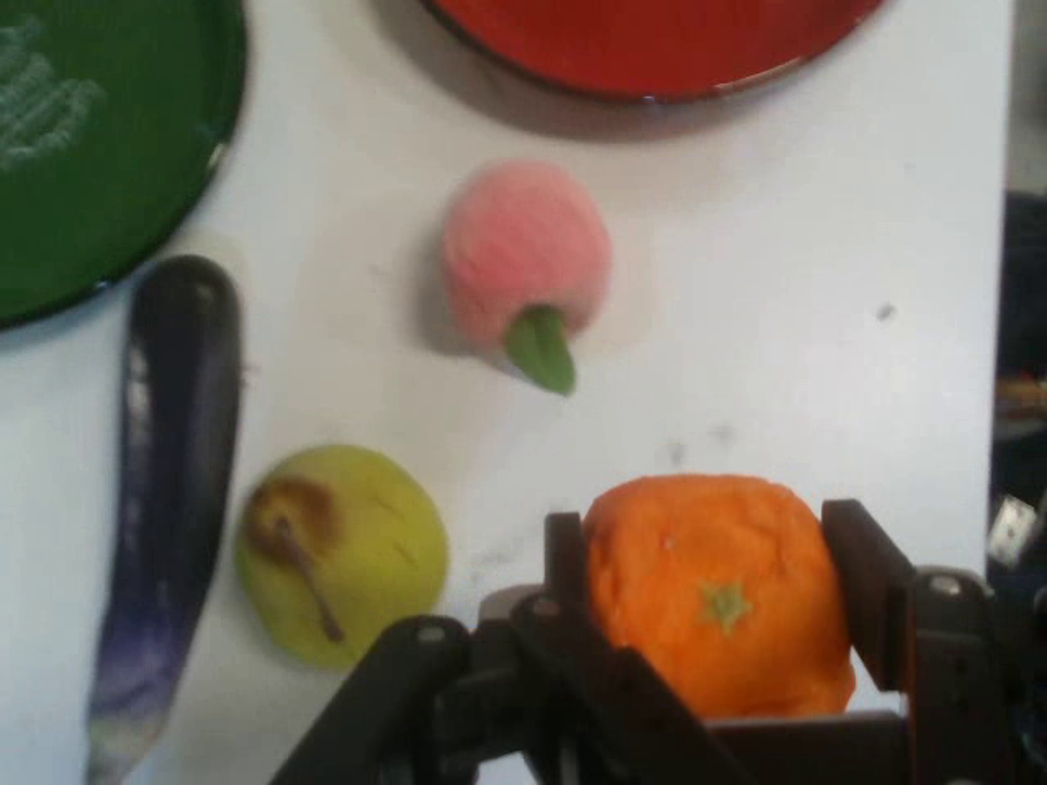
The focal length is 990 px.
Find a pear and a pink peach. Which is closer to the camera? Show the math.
Pear: pixel (342, 553), depth ≈ 32.0 cm
Pink peach: pixel (525, 257), depth ≈ 35.5 cm
Compare the depths: 32.0 < 35.5
Closer to the camera: pear
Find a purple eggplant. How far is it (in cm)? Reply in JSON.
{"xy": [164, 489], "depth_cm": 36.4}
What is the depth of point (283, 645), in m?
0.338
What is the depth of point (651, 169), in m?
0.419
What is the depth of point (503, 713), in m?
0.130
